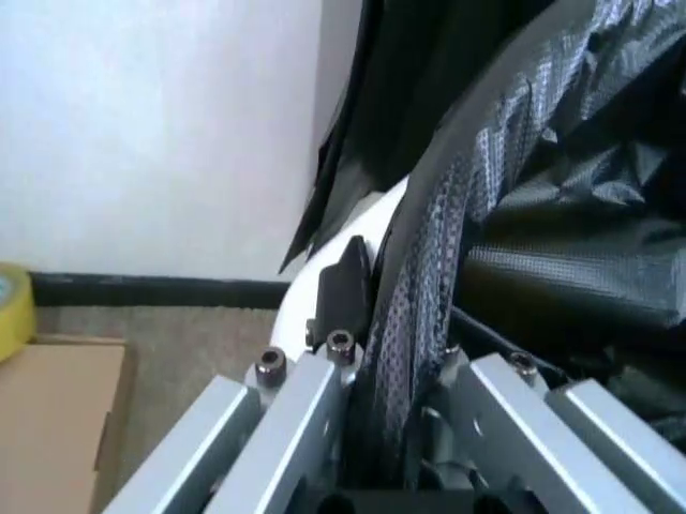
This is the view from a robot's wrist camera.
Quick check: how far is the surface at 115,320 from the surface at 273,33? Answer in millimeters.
397 millimeters
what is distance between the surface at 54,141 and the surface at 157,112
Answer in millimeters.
111 millimeters
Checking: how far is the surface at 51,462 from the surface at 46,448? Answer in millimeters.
14 millimeters
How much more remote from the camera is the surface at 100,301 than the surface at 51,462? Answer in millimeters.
141 millimeters
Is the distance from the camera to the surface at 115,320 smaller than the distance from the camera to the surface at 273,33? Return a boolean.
False
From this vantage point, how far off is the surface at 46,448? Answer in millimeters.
370 millimeters
